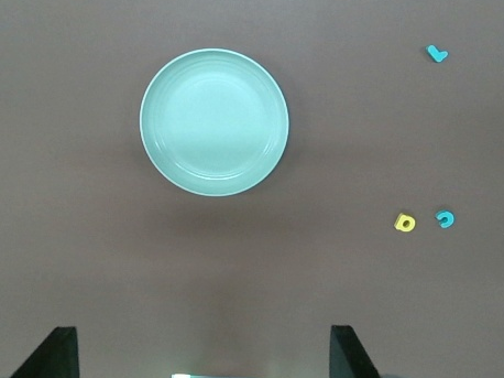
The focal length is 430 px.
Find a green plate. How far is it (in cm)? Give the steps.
Pixel: (215, 125)
Edge pixels: (161, 69), (267, 175)
Size in pixels = sqrt((267 - 161)**2 + (175 - 69)**2) = 150 px
Physical size ~ 19.9 cm
Distance from the camera = focal length * physical size / size in pixels = 430 * 19.9 / 150 = 57.0 cm
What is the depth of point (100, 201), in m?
0.63
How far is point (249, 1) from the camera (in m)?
0.55
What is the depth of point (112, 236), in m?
0.65
